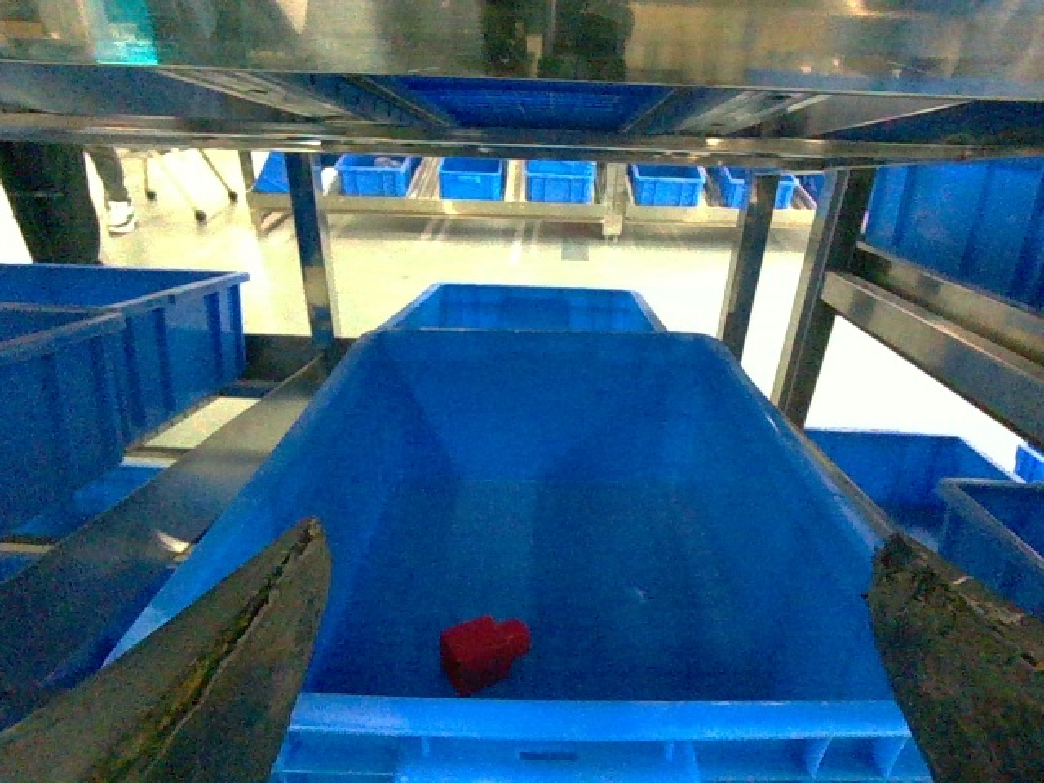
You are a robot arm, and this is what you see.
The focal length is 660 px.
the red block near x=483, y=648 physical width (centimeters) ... 6.0
